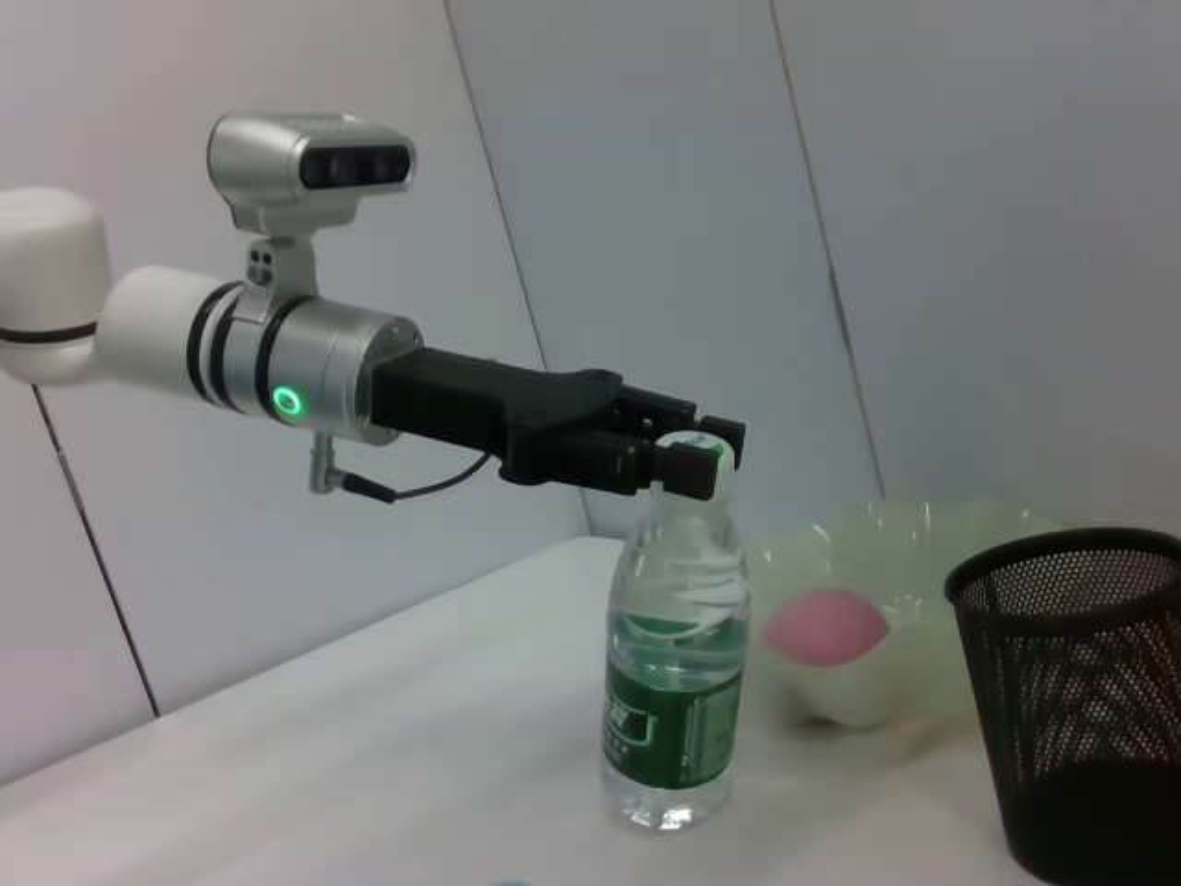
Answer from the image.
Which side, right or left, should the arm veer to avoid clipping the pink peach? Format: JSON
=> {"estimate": "left"}
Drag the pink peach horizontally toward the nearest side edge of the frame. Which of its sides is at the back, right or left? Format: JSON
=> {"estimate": "left"}
